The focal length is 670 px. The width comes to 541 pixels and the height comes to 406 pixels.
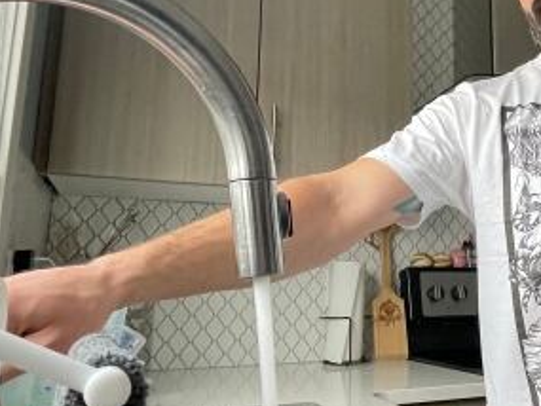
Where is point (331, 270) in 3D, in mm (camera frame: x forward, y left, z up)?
(2046, -191, -200)

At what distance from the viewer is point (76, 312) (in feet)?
1.79

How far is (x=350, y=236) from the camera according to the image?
0.89 metres

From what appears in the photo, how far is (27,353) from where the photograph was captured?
28 cm

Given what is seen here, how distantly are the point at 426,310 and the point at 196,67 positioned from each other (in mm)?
1656

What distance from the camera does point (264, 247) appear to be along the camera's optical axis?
34cm

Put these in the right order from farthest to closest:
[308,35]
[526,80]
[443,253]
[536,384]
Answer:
[443,253] → [308,35] → [526,80] → [536,384]

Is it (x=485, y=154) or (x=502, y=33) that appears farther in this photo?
(x=502, y=33)

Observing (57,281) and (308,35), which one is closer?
(57,281)

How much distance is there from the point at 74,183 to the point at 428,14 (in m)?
1.28

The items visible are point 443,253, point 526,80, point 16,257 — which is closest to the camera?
point 526,80

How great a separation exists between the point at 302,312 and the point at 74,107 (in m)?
0.85

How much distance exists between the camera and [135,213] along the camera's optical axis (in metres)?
1.97

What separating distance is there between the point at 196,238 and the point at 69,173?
3.30ft

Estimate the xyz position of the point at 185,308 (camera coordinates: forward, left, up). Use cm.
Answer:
(194, 21, -28)

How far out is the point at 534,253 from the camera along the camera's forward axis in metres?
0.85

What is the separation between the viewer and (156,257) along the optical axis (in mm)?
652

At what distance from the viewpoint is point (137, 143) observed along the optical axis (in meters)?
1.65

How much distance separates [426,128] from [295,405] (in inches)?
22.1

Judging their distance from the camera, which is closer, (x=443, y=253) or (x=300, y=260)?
(x=300, y=260)

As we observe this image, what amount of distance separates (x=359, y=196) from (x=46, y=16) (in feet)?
3.26

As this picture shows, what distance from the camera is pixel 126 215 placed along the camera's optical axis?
1.96 m

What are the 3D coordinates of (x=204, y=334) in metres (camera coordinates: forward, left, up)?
(1.95, 0.16, -0.35)
